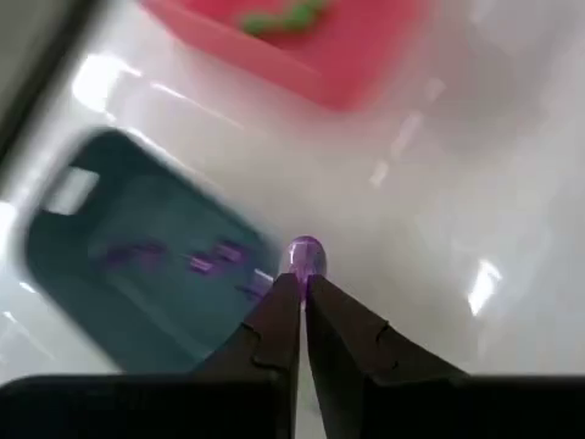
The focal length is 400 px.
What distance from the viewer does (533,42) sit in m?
0.244

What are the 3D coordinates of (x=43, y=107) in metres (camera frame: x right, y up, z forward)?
(-0.206, 0.092, 0.311)

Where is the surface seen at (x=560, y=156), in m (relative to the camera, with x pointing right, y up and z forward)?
(0.150, 0.035, 0.230)

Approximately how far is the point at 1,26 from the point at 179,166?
179.5 centimetres

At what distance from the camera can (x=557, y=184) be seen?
0.228 m

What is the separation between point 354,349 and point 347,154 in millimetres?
201

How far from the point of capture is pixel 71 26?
12.12 inches

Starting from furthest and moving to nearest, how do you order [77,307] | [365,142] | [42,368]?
[42,368], [365,142], [77,307]

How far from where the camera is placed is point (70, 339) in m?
0.274

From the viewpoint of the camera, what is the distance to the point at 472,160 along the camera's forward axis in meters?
0.240

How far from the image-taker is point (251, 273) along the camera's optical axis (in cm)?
25.1

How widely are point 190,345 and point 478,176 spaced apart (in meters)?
0.204

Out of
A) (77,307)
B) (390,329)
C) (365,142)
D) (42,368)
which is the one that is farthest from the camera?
(42,368)

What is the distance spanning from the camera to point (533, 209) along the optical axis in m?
0.229

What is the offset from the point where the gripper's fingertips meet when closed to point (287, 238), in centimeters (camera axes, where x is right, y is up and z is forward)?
(-0.7, 0.8, 14.4)

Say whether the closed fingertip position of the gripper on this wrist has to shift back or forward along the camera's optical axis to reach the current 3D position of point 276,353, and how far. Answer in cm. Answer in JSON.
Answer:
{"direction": "back", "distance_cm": 4.6}

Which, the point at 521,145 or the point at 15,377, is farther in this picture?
the point at 15,377

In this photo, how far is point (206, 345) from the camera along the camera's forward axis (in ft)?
0.815

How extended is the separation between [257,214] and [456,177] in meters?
0.123

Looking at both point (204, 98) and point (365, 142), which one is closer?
point (365, 142)

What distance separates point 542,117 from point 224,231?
20.1cm

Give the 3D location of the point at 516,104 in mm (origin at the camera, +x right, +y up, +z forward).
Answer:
(131, 68, 240)

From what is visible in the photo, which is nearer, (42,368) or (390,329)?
(390,329)

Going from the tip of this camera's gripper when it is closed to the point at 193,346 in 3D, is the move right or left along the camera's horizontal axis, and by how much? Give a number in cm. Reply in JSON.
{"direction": "left", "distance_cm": 6.7}

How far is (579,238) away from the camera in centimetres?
22.2

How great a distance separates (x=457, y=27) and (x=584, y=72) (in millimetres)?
75

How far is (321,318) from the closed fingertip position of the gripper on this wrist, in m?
0.027
